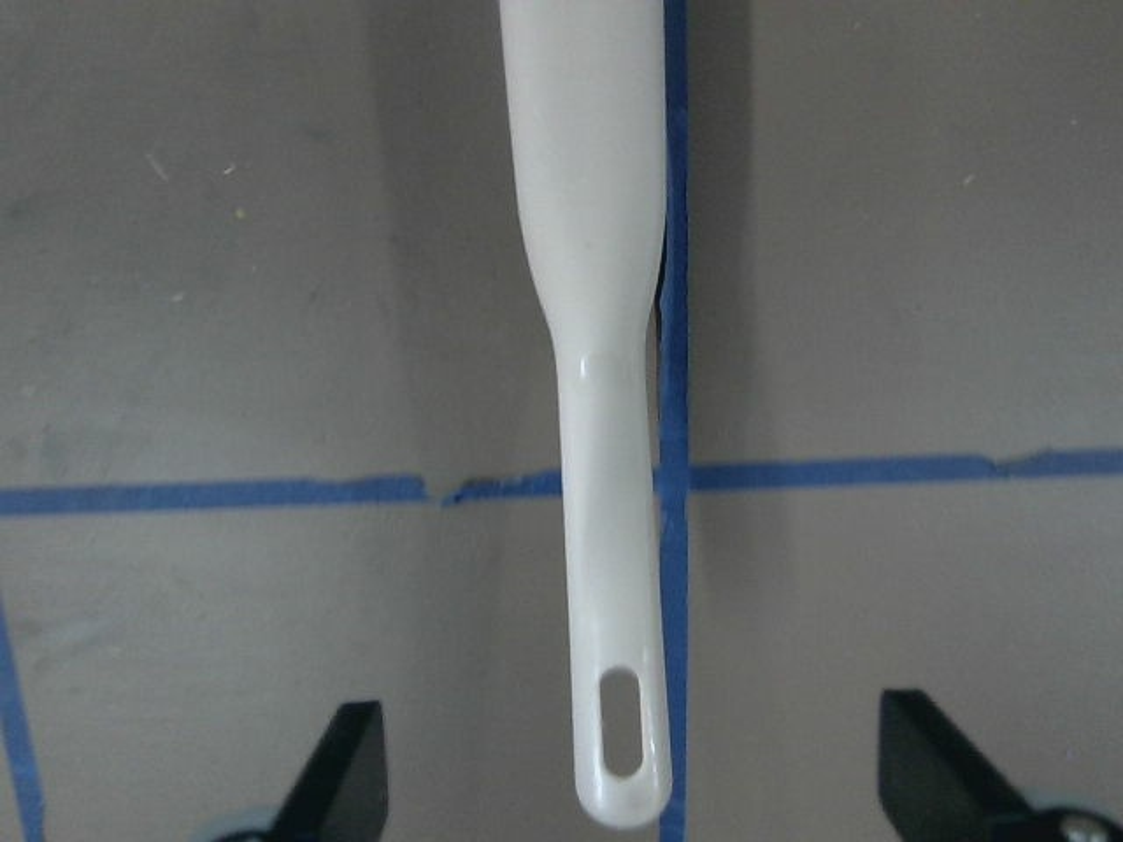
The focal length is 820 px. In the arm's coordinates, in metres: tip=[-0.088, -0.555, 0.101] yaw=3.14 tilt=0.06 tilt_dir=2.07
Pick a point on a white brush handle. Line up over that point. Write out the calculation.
White brush handle: at (583, 60)
Spot straight below the gripper: (609, 631)
Error right in the picture ≈ -0.003 m
Error up in the picture ≈ 0.137 m
Picture right, in the arm's axes = (cos(yaw), sin(yaw)) = (cos(3.14), sin(3.14)) = (-1.000, 0.002)
Picture up, in the arm's axes = (-sin(yaw), cos(yaw)) = (-0.002, -1.000)
Move = error right * picture right + error up * picture up = -0.003 * (-1.000, 0.002) + 0.137 * (-0.002, -1.000) = (0.003, -0.137) m
Goal = tip + move = (-0.088, -0.555) + (0.003, -0.137) = (-0.085, -0.692) m
Length of the move = sqrt(0.003^2 + (-0.137)^2) = 0.137 m
Already lined up (within 0.02 m)? 0.137 >= 0.02, so no
